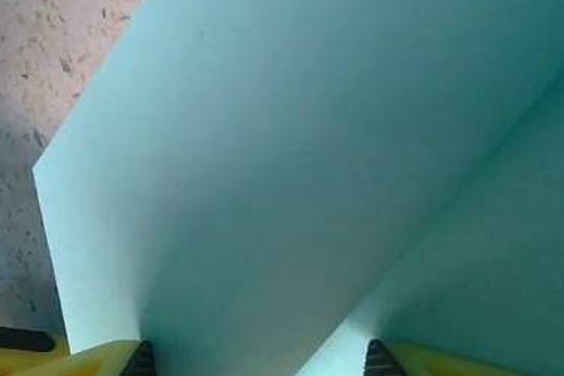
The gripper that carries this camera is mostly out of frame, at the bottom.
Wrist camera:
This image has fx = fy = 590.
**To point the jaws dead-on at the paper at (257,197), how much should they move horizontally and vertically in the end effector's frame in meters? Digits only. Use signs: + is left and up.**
(0.001, 0.033)

